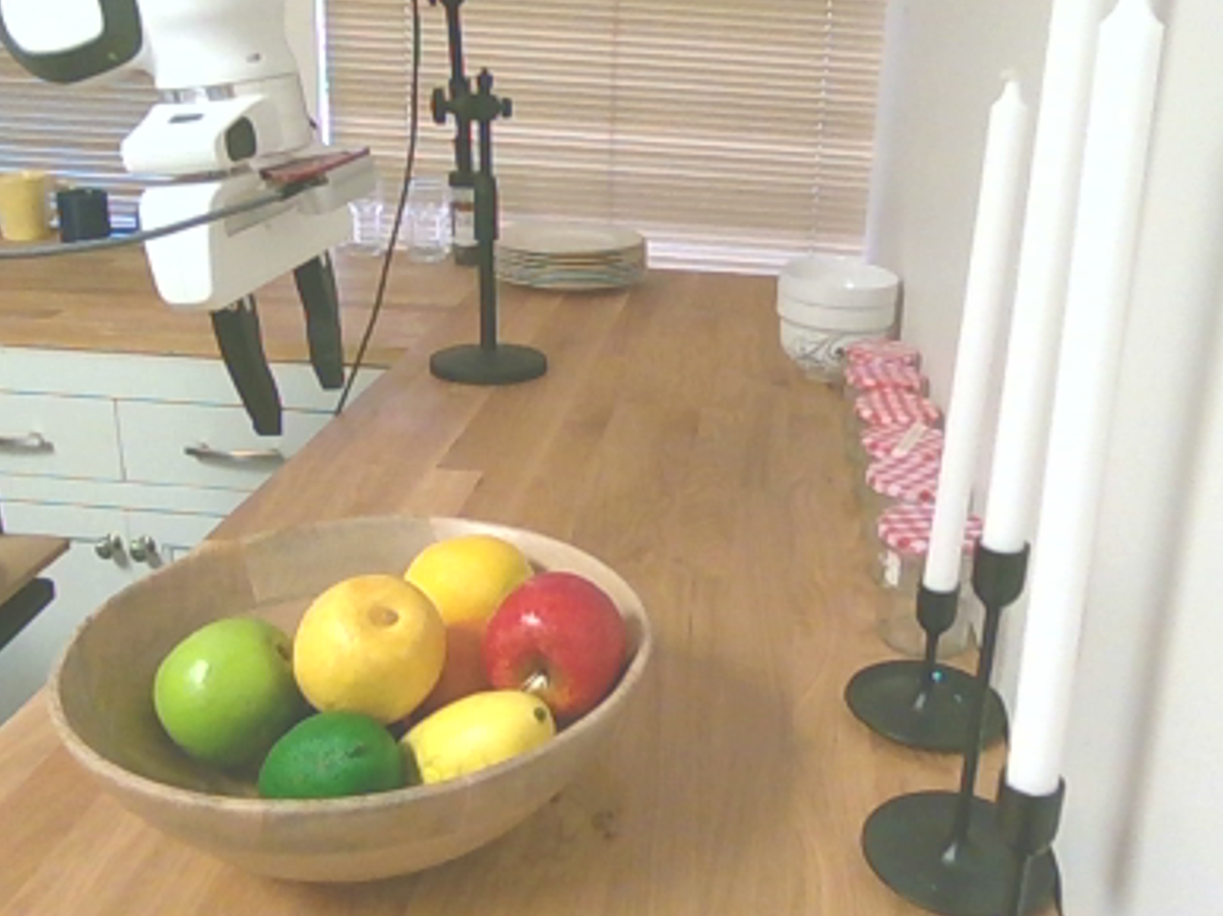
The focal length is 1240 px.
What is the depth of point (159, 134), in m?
0.719
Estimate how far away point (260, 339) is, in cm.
78.5
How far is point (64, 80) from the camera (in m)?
0.760
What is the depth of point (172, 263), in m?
0.719
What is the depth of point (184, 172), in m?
0.712
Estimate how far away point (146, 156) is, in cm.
71.1
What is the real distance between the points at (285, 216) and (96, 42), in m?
0.147
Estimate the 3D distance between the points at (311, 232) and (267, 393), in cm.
11.8
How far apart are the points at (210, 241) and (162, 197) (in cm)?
3.7
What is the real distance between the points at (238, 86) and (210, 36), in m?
0.032
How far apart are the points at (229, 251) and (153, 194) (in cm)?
5.2
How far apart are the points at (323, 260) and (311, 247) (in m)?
0.030
